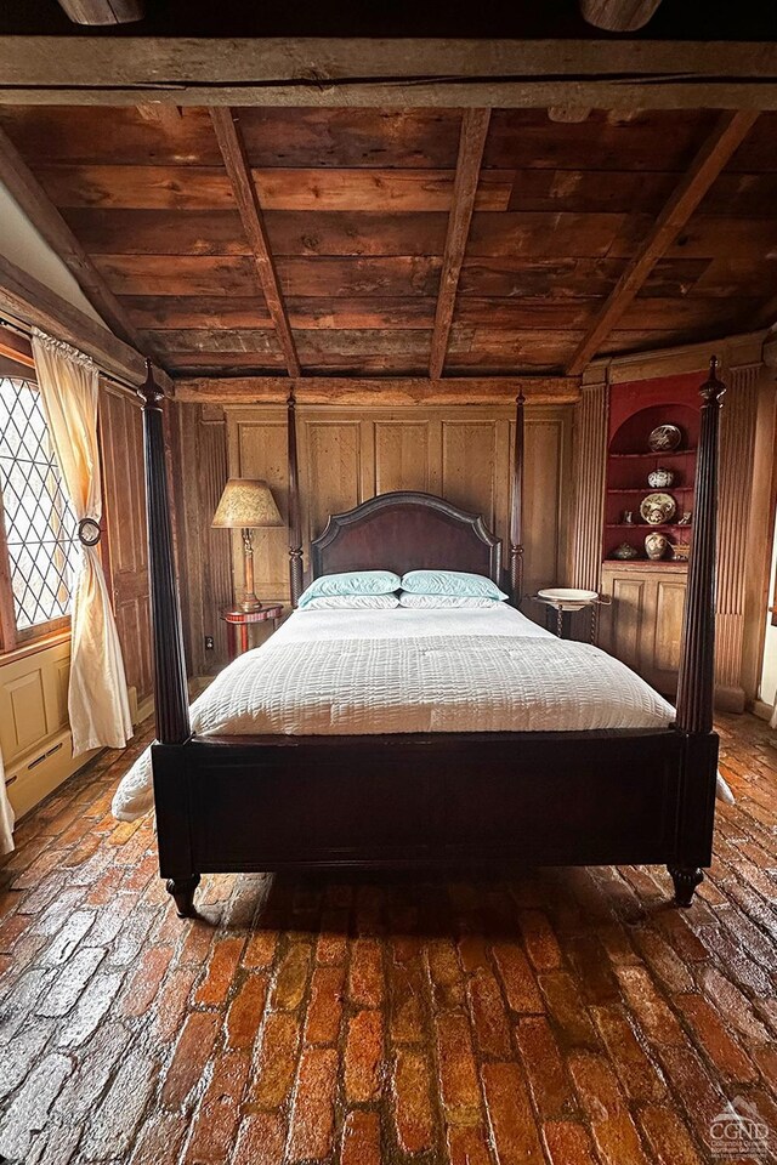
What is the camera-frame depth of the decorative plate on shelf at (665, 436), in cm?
416.4
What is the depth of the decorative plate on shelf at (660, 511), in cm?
416.0
